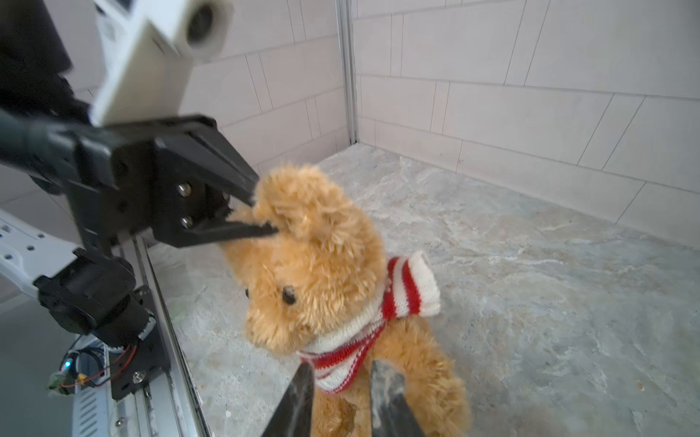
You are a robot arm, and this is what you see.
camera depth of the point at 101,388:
35.0 centimeters.
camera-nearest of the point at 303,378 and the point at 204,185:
The point at 303,378.
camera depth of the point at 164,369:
35.9 centimeters.
